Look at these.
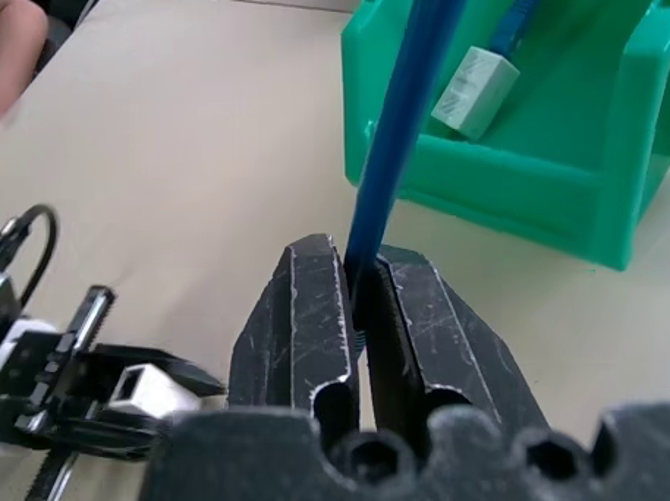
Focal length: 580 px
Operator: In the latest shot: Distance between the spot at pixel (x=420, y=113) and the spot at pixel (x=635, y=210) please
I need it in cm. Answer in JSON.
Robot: {"result_cm": 13.1}
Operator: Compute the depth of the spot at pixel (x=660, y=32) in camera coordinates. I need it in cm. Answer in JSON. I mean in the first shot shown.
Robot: {"result_cm": 16.9}
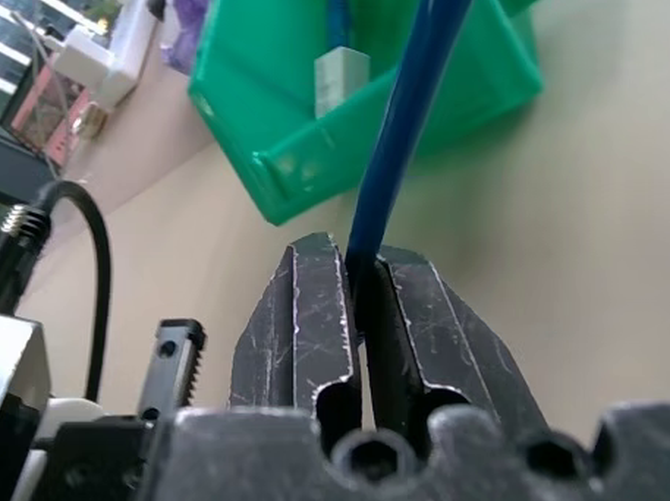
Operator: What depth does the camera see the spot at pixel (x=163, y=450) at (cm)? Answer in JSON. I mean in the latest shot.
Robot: {"result_cm": 5.0}
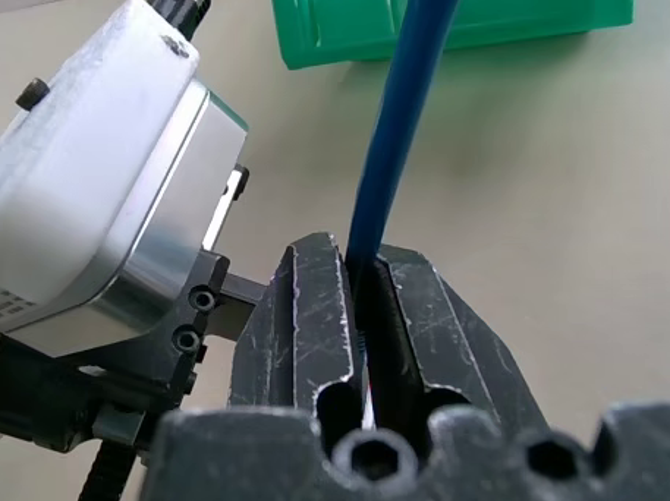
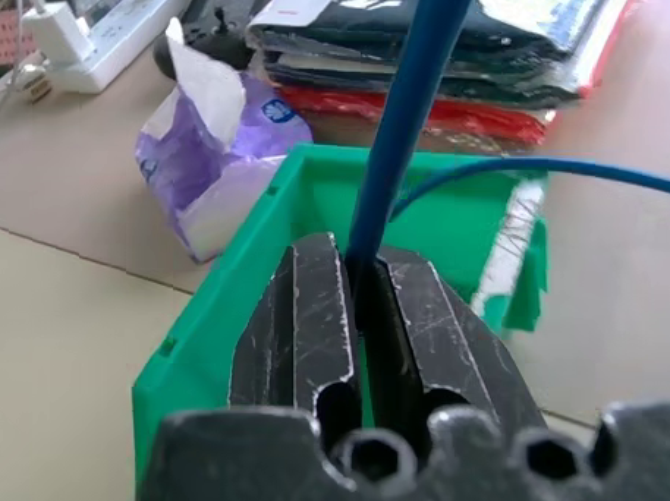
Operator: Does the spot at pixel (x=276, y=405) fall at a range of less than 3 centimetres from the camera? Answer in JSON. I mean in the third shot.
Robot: {"result": false}
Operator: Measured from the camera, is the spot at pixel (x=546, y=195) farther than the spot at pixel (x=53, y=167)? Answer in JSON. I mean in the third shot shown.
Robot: {"result": true}
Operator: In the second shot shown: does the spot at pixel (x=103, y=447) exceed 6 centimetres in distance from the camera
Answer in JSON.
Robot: {"result": true}
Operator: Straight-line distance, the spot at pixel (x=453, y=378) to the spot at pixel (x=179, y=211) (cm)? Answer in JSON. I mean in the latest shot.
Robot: {"result_cm": 28.4}
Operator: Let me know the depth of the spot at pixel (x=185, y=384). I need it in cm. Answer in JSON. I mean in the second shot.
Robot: {"result_cm": 15.9}
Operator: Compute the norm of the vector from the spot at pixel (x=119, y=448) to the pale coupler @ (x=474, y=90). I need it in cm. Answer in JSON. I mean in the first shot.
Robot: {"result_cm": 22.3}
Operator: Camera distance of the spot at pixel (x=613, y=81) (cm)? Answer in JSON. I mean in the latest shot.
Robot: {"result_cm": 34.2}
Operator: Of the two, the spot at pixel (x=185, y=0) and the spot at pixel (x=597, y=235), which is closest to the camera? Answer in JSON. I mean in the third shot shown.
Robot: {"result": "spot at pixel (x=185, y=0)"}
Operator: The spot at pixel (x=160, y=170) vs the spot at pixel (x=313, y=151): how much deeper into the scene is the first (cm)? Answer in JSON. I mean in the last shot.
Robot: {"result_cm": 6.4}
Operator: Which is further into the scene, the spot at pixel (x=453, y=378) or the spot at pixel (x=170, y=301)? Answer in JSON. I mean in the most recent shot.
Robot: {"result": "spot at pixel (x=170, y=301)"}
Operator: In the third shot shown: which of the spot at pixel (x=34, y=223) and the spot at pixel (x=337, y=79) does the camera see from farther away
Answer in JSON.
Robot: {"result": "spot at pixel (x=337, y=79)"}
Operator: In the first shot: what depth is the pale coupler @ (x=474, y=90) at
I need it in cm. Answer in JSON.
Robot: {"result_cm": 25.9}
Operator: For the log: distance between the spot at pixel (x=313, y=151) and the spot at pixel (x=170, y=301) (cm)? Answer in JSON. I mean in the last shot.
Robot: {"result_cm": 13.1}
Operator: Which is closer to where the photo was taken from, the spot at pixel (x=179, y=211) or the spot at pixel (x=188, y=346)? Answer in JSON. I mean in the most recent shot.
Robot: {"result": "spot at pixel (x=188, y=346)"}
